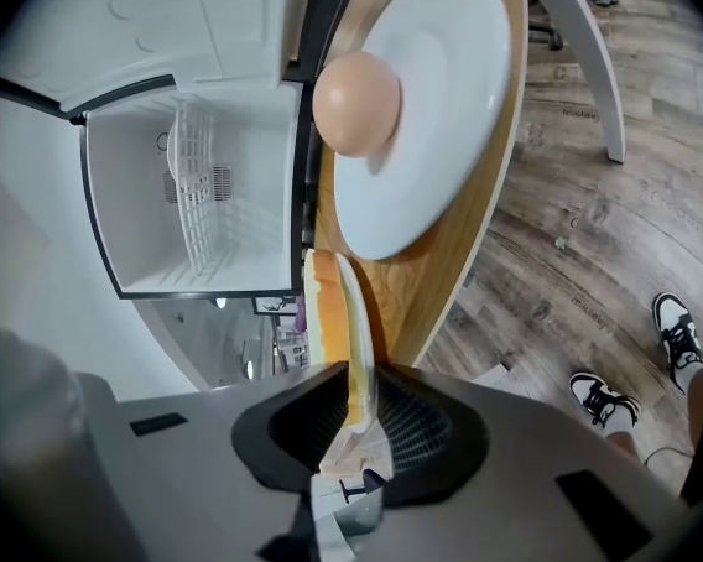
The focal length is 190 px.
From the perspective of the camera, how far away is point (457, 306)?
0.889 metres

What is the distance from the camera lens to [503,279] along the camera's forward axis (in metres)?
0.648

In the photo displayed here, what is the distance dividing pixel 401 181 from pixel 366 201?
33 millimetres

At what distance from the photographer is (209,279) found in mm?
363

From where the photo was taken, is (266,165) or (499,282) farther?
(499,282)

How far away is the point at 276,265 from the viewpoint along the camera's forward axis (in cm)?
44.9

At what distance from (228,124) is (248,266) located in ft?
1.181

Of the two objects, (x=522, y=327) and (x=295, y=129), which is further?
(x=522, y=327)

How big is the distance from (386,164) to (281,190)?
46.0 centimetres

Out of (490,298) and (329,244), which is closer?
(329,244)

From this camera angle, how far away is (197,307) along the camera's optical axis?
320.6cm

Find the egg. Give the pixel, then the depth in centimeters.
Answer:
(355, 100), 5.9 centimeters

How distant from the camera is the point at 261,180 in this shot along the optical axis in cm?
42.8

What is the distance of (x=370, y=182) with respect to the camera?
0.101 meters

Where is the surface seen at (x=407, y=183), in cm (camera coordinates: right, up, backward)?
(2.4, 4.2, -7.4)

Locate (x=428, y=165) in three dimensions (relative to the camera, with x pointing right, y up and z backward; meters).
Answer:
(0.029, 0.044, -0.061)

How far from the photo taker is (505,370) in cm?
62.3

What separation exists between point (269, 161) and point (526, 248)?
0.907 meters
